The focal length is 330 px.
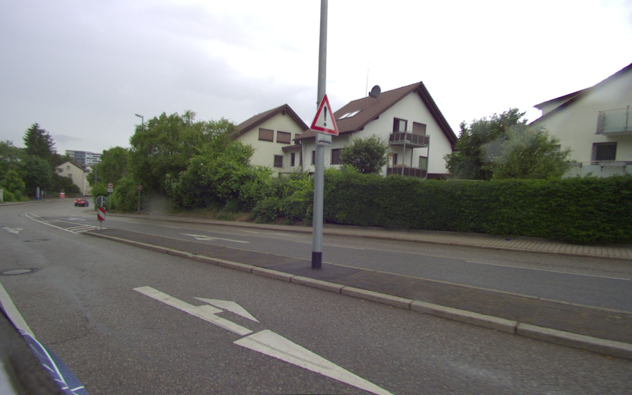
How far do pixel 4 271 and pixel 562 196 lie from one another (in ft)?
51.1

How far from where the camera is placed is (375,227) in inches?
630

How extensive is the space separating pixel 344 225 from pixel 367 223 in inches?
53.8

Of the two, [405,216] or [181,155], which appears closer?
[405,216]

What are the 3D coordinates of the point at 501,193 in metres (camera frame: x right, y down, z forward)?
(7.16, -0.11, 12.35)

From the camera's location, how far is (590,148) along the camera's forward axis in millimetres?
19850

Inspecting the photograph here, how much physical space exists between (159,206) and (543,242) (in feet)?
103

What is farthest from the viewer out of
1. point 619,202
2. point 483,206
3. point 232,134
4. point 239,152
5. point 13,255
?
point 232,134

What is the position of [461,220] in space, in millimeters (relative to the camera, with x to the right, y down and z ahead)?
(6090, 952, 13311)

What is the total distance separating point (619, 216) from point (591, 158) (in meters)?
12.4

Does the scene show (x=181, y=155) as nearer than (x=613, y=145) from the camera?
No

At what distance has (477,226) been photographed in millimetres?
12902

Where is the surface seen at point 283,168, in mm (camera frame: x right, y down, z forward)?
(-3431, -3457, 41161)

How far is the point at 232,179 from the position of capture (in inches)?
964

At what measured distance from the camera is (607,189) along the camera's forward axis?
10.3 meters

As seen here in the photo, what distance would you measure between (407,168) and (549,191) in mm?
16517

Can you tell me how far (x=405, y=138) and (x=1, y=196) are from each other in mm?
82041

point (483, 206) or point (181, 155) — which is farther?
point (181, 155)

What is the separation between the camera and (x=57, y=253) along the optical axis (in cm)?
902

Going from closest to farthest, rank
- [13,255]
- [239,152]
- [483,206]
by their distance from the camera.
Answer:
1. [13,255]
2. [483,206]
3. [239,152]

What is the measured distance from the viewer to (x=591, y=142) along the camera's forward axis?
1983cm

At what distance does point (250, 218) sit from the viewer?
72.9 ft

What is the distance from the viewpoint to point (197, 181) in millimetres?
26027
